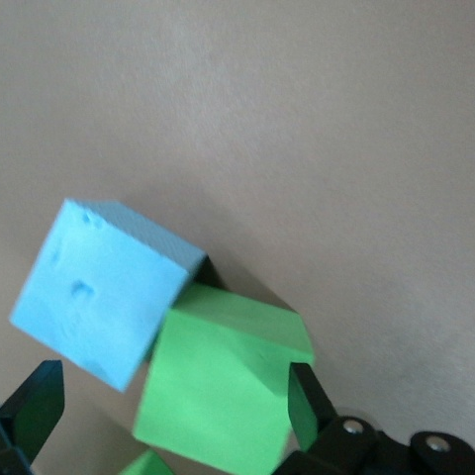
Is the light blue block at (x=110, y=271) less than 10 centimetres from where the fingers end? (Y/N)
Y.
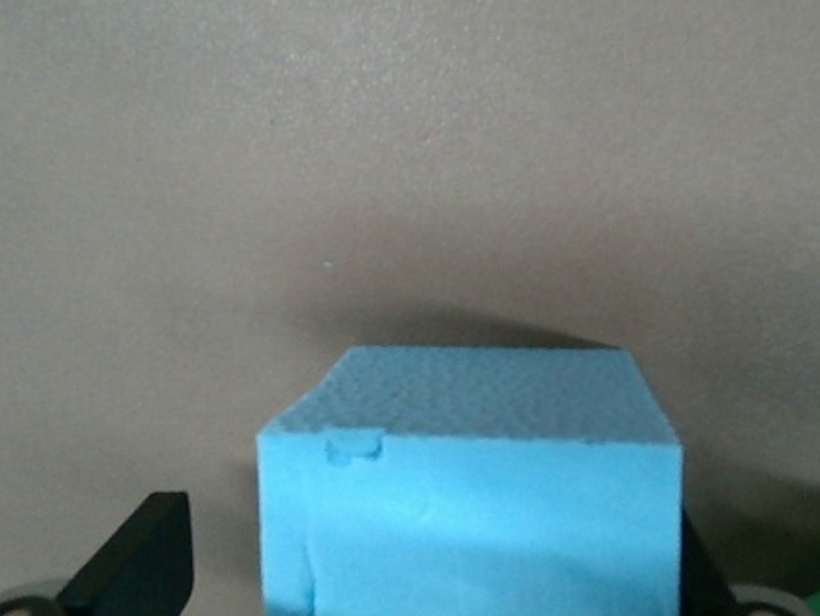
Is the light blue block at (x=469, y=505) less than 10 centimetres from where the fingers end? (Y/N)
Y.
